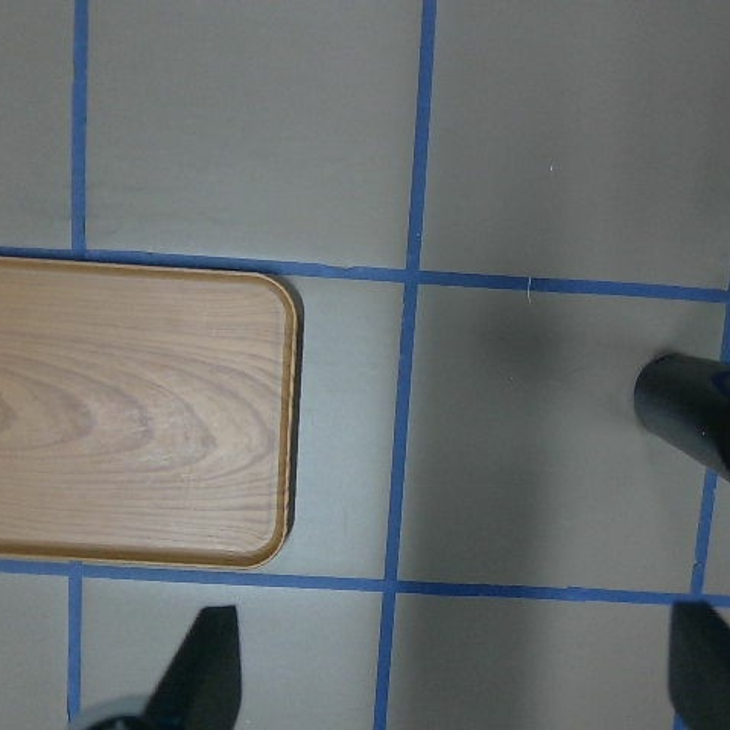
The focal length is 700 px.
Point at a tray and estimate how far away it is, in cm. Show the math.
Location: (102, 409)
Edges: (88, 558), (104, 265)
Size in pixels = √((104 - 88)² + (558 - 265)²) = 293 px
True size ≈ 22.2 cm
Depth = focal length × true size / size in pixels = 700 × 22.2 / 293 = 53.0 cm
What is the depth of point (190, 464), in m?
0.529
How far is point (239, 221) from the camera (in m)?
0.510
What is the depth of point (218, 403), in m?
0.523
